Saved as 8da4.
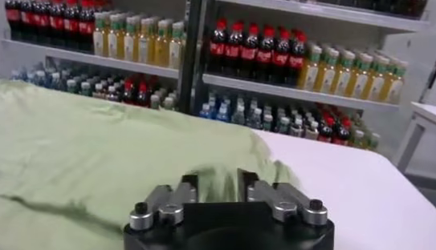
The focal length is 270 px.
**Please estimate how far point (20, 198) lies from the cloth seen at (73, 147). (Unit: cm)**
10.6 cm

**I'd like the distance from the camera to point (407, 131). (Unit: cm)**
102.6 cm

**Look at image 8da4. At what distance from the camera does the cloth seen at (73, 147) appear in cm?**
36.0 cm

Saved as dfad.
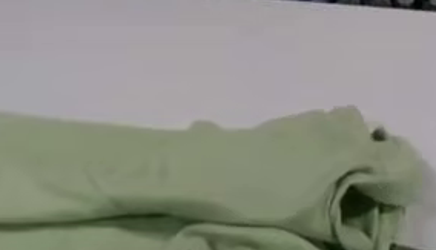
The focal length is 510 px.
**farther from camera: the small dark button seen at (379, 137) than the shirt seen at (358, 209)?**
yes

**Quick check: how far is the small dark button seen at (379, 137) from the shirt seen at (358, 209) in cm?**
6.6 cm

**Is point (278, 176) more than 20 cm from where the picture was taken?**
yes

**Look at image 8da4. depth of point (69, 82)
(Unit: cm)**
127.3 cm

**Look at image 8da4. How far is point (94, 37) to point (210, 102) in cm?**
61.3 cm

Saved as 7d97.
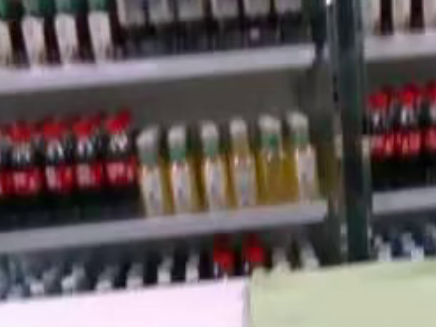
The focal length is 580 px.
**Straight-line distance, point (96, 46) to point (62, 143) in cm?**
23.1 cm

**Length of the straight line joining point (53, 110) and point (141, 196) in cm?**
43.9 cm

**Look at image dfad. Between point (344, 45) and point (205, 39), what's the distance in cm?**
13.1 cm

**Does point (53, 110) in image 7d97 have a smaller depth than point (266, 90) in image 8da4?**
no

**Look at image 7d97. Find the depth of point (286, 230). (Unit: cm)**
155.3 cm

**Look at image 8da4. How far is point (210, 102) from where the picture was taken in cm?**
131.0 cm

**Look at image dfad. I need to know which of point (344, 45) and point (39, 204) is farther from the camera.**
point (344, 45)

